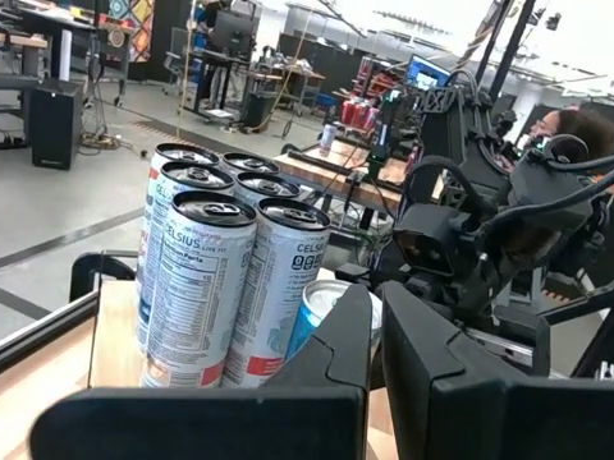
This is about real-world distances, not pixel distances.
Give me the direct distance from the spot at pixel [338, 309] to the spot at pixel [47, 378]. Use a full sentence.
Between the spot at pixel [338, 309] and the spot at pixel [47, 378], the distance is 20.8 inches.
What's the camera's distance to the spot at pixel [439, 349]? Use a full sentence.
The camera depth at the spot at pixel [439, 349] is 2.6 inches.
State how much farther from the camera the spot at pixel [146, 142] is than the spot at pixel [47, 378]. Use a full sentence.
Relative to the spot at pixel [47, 378], the spot at pixel [146, 142] is further back by 166.5 inches.
